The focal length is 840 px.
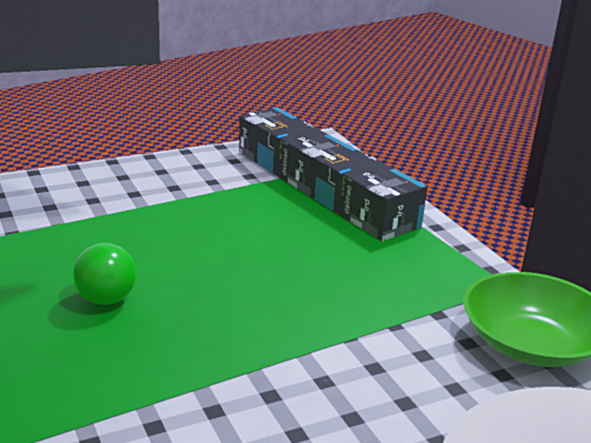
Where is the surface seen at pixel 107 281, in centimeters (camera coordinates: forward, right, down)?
(52.2, -11.8, 3.7)

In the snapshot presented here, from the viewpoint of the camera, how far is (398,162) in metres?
2.693

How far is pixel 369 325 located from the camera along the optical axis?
1.773ft

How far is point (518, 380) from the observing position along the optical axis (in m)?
0.500

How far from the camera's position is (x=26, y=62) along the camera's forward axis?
53.2 cm

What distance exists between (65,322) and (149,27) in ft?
0.647

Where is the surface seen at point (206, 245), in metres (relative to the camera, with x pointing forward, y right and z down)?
(0.620, -0.066, 0.018)

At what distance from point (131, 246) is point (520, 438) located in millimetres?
309

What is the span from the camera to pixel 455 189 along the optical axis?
8.335ft

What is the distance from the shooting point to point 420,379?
496 mm

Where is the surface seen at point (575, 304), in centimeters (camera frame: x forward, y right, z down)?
(54.8, 18.2, 5.4)

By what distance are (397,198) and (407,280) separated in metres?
0.069

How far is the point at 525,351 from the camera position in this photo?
1.592 ft

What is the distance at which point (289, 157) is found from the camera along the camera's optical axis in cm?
70.8

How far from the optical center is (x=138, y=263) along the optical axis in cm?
59.3
